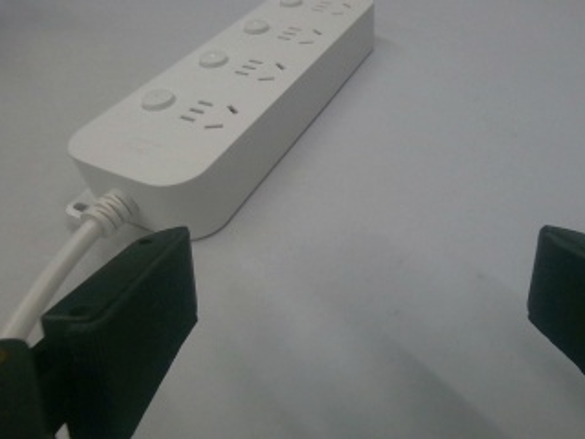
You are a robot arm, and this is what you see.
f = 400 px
power strip (x, y):
(x=225, y=110)
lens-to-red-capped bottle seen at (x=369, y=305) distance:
Can't see any red-capped bottle
